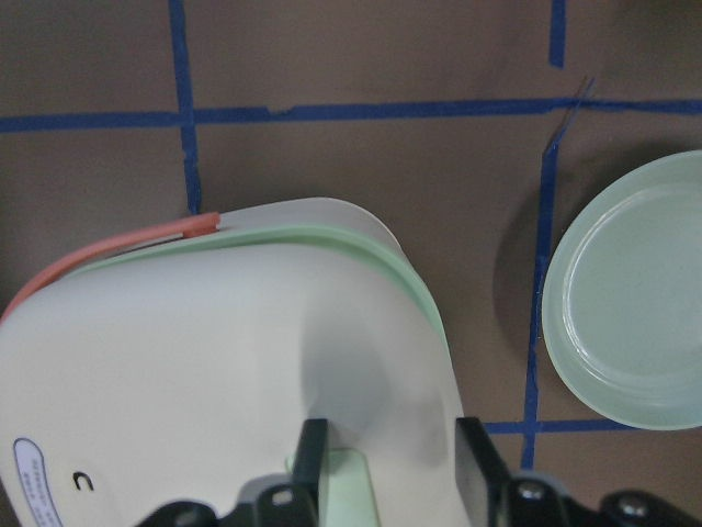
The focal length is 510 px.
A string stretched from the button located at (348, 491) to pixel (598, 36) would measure 32 cm.
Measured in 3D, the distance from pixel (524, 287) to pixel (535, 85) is 14 cm.
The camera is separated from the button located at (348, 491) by 16 cm.
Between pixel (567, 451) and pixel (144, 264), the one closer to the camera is pixel (144, 264).
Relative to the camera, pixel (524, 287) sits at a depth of 37 cm.
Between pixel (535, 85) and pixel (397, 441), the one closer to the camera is pixel (397, 441).
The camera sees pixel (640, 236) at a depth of 35 cm.
